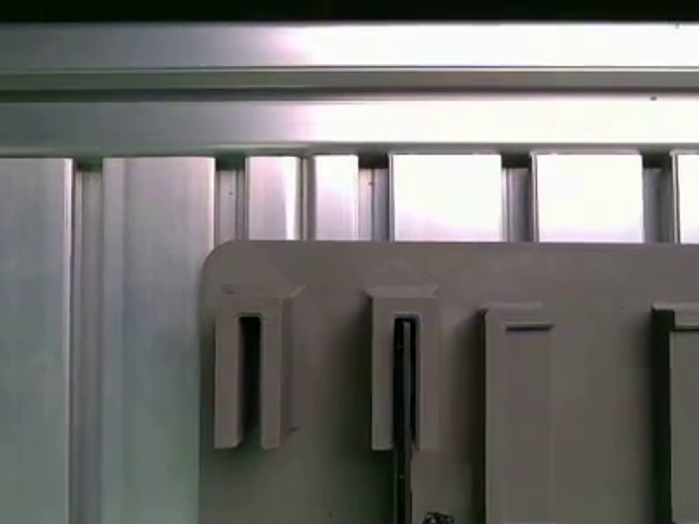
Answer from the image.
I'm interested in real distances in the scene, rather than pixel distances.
The estimated distance from the spot at (489, 517) to the spot at (390, 265) is seven centimetres.
The distance from the camera to the spot at (696, 61) comes out to nineteen centimetres.
The camera sees the spot at (440, 413) at a depth of eighteen centimetres.
The spot at (258, 33) lies at roughly nineteen centimetres from the camera.
The z-distance from the camera to the spot at (489, 517) is seventeen centimetres.
